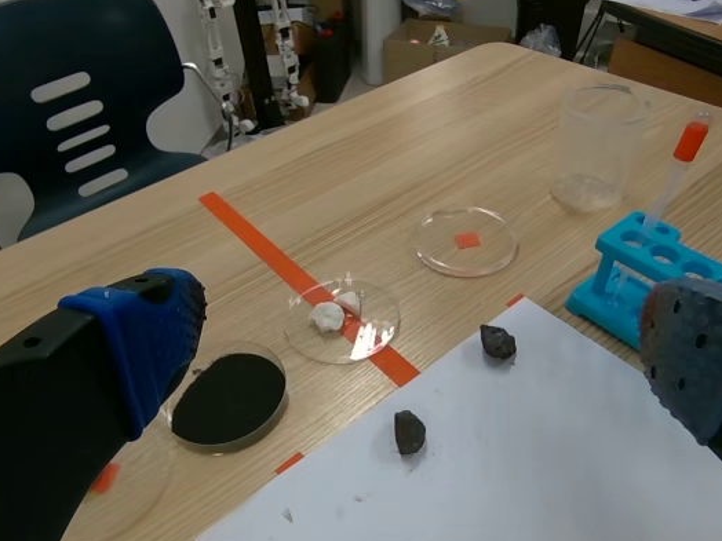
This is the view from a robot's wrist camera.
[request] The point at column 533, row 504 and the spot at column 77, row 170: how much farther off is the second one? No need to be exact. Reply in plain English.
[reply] From the camera, the spot at column 77, row 170 is more distant than the point at column 533, row 504 by 80 cm.
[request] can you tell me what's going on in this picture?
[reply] a robot gripper is over a wooden table set up with clear round dishes holding things like black powder and white lumps, plus two dark rocks on white paper, a blue tube rack and a clear beaker.
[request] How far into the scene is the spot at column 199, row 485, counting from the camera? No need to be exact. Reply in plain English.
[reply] Relative to the camera, the spot at column 199, row 485 sits at a depth of 33 cm.
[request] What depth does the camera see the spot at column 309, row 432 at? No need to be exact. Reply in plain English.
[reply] The picture puts the spot at column 309, row 432 at a depth of 36 cm.
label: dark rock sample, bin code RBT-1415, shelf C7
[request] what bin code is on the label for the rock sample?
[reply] RBT-1415
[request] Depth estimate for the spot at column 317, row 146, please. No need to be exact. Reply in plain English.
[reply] The camera's distance to the spot at column 317, row 146 comes out to 64 cm.
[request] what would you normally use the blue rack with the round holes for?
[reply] holding test tubes
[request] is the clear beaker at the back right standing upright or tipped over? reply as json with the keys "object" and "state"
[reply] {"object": "clear beaker", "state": "upright"}
